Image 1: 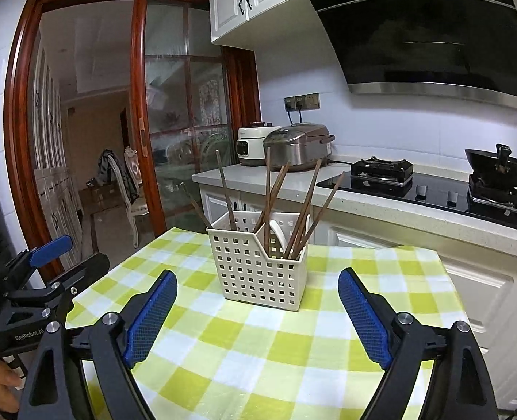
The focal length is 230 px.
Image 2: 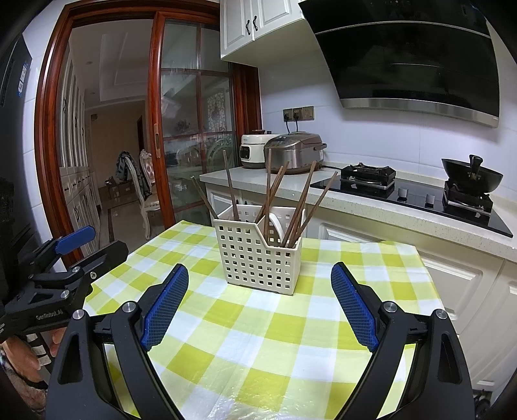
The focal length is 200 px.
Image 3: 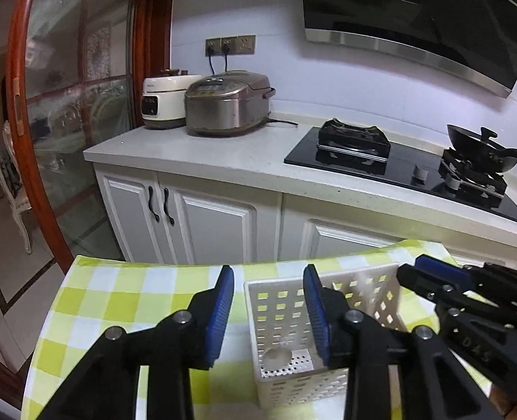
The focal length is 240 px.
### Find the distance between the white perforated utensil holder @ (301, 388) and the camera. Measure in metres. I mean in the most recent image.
0.142 m

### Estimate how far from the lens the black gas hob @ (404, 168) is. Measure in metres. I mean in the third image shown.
0.561 m

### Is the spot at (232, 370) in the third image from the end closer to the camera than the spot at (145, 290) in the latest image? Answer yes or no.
yes

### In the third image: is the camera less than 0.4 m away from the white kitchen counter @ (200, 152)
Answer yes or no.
no

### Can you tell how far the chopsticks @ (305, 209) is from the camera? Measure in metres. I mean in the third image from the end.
0.357 m

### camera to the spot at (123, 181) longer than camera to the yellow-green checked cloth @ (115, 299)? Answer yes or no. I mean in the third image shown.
yes

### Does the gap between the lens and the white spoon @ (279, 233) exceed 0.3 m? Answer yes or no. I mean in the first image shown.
yes

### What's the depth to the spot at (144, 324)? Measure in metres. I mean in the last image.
0.285 m

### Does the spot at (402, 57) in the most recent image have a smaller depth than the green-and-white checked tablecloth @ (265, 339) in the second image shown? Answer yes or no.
no

